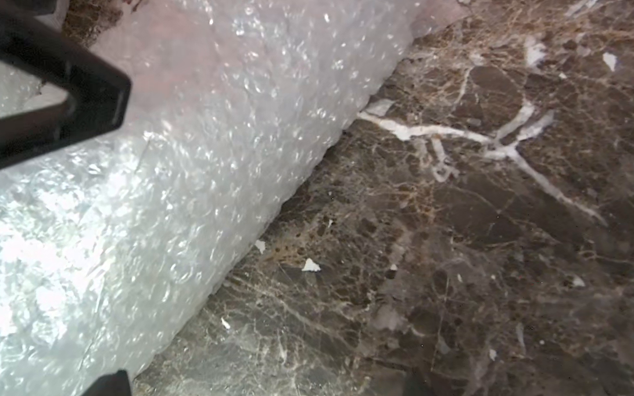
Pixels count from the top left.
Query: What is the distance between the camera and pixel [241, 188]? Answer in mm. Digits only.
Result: 148
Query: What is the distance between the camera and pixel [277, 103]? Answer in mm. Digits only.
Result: 148
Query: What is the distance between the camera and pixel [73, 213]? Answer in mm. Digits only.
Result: 112
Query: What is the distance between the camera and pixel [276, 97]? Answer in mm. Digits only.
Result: 147
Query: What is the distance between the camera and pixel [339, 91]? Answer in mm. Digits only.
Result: 171
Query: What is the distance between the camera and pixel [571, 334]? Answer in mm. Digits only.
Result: 179
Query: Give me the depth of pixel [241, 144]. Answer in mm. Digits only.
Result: 142
